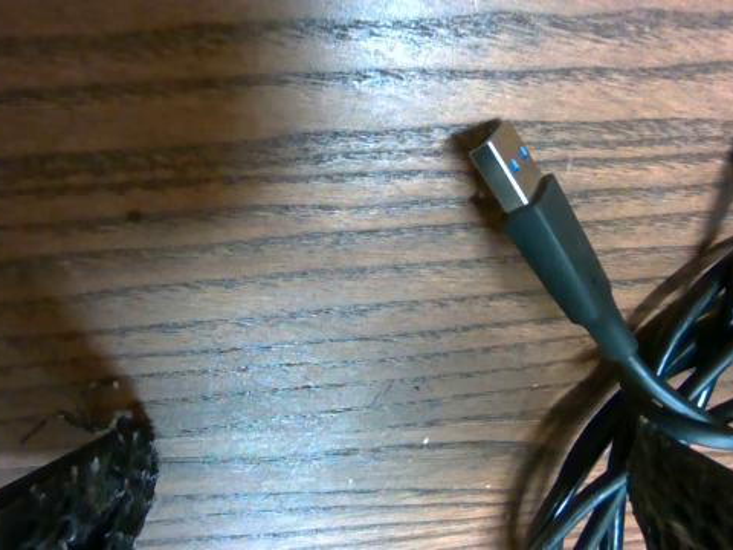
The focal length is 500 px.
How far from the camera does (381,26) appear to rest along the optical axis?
0.259 feet

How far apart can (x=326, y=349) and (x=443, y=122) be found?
0.159 feet

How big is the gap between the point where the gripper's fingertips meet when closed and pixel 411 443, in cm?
2.1

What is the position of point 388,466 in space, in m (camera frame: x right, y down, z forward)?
(0.005, 0.045, 0.115)

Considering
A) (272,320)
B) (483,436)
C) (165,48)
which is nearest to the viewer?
(165,48)

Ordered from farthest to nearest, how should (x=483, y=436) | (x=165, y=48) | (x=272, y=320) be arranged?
(x=483, y=436)
(x=272, y=320)
(x=165, y=48)

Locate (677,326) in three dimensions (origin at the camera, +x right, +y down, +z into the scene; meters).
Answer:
(0.070, 0.012, 0.108)

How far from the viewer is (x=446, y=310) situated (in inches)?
4.03

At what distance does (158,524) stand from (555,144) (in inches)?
4.45

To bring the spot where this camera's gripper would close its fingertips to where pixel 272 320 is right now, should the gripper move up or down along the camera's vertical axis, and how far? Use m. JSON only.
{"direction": "up", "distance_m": 0.025}

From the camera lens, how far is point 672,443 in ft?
0.262

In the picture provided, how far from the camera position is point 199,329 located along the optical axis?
0.092 m

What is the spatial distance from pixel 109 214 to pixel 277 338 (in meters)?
0.036

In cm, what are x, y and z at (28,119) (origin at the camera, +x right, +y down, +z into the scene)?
(-4.9, -2.2, 7.4)

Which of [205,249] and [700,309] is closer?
[205,249]

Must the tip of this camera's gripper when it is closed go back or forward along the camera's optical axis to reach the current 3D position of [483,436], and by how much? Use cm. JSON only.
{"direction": "forward", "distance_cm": 2.4}

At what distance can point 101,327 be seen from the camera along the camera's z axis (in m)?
0.088

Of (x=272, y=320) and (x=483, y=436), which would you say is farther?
(x=483, y=436)

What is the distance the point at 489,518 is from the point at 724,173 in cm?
10.3

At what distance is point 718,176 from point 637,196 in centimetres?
2.1

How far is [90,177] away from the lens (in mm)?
79

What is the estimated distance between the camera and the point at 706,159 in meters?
0.102

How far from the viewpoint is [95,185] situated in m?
0.079

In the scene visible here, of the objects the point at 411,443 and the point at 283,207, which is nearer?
the point at 283,207

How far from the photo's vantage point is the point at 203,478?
0.346 feet

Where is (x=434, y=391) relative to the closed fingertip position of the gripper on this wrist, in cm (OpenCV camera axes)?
(1.1, -0.8, 1.5)

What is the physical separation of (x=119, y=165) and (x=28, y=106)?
1.4 cm
